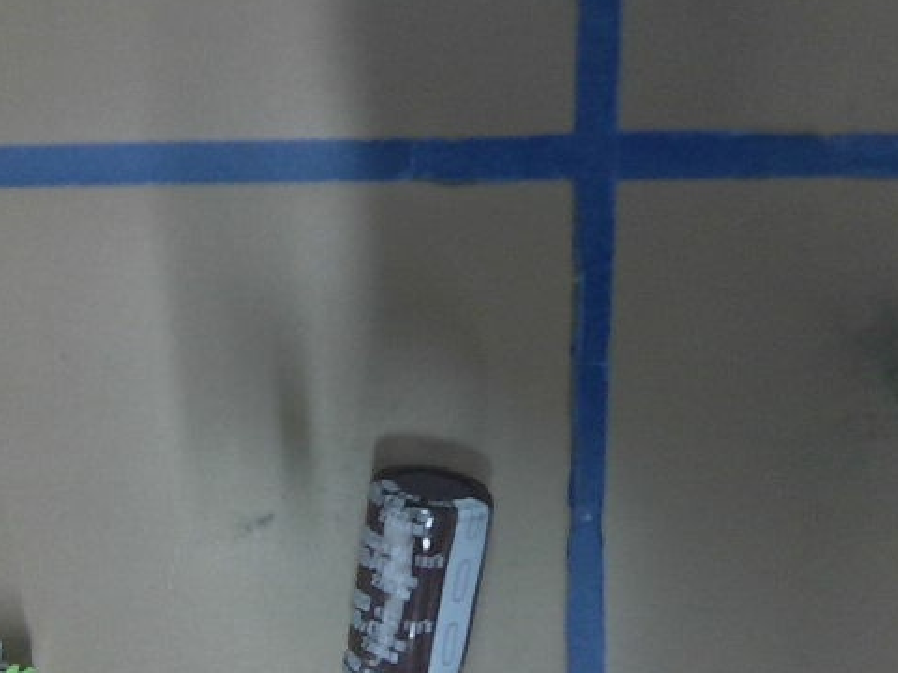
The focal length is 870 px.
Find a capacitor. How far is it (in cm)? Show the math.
Location: (427, 520)
Endpoints: (355, 576), (475, 595)
Apparent size = √((475 - 355)² + (595 - 576)²) = 121 px
True size ≈ 2.9 cm
Distance from the camera = focal length · true size / apparent size = 870 · 2.9 / 121 = 20.9 cm
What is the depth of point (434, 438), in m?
0.218
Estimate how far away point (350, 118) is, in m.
0.200
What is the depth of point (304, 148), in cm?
20.2
